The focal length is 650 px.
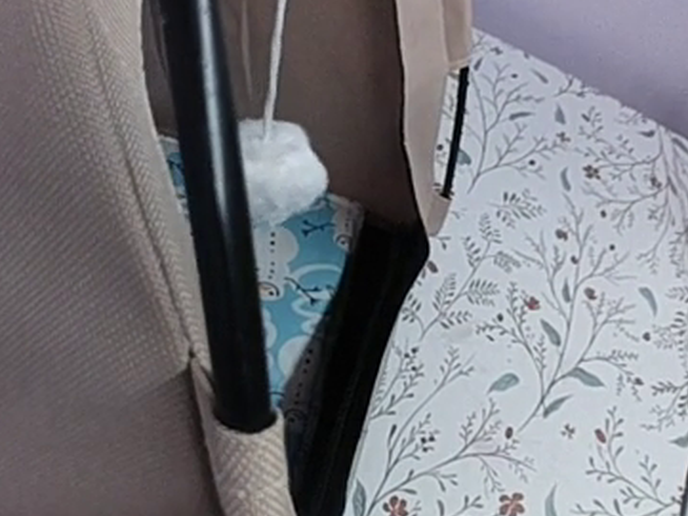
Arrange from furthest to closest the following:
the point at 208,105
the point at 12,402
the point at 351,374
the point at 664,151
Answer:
1. the point at 664,151
2. the point at 351,374
3. the point at 12,402
4. the point at 208,105

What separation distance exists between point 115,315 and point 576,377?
41.4 cm

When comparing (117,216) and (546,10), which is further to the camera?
(546,10)

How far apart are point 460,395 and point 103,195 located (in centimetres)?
36.5

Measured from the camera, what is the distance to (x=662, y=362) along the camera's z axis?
0.456 m

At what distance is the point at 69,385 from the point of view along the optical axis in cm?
7.9

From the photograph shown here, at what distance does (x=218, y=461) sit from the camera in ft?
0.220

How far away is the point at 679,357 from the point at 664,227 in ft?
0.454

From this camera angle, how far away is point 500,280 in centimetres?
46.9

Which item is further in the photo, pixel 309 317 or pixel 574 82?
pixel 574 82

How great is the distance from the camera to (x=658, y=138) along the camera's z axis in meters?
0.638

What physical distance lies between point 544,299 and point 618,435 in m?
0.113

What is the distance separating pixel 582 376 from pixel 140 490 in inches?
15.94

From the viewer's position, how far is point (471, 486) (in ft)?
1.212

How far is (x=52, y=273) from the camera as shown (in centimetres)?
7.3

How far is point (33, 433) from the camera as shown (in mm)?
85

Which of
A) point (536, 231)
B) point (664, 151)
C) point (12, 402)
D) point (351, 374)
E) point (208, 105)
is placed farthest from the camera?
point (664, 151)

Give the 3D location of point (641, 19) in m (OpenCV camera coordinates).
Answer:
(0.329, -0.254, 0.629)

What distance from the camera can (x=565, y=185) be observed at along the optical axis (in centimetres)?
55.1

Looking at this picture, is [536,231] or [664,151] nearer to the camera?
[536,231]

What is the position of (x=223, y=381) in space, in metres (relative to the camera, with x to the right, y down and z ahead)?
(-0.012, 0.013, 0.065)

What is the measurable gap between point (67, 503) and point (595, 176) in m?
0.565

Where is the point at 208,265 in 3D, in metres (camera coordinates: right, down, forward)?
(-0.013, 0.001, 0.063)
